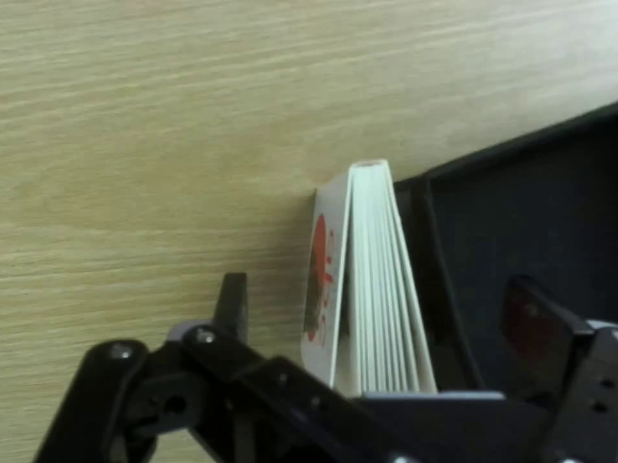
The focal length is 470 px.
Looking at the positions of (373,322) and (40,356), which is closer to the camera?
(373,322)

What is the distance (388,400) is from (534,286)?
76 mm

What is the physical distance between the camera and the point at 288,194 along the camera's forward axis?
255mm

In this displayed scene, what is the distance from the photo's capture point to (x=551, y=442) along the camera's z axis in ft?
0.246

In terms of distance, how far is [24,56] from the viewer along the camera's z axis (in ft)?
0.796

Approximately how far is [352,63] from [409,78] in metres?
0.032

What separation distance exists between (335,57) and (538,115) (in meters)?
0.117

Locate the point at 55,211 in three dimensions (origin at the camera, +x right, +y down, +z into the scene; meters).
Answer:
(-0.134, -0.011, 0.244)

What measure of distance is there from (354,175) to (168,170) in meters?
0.127

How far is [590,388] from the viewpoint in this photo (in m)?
0.091

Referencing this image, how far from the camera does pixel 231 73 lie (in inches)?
9.92

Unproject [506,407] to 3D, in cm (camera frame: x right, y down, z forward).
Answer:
(3.9, 3.5, 9.5)

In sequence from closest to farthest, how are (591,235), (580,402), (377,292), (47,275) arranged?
(580,402) < (377,292) < (47,275) < (591,235)

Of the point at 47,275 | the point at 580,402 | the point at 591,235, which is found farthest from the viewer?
the point at 591,235

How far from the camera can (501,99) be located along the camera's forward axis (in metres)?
0.266

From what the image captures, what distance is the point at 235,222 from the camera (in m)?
0.253

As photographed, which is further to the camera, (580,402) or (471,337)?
(471,337)

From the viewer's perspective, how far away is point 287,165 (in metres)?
0.255

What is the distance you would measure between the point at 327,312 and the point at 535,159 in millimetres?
158

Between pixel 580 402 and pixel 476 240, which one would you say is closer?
pixel 580 402

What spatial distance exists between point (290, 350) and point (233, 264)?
0.056 m

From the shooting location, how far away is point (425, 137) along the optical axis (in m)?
0.262

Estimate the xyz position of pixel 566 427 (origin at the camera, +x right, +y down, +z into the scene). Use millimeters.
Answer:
(41, 32, 78)
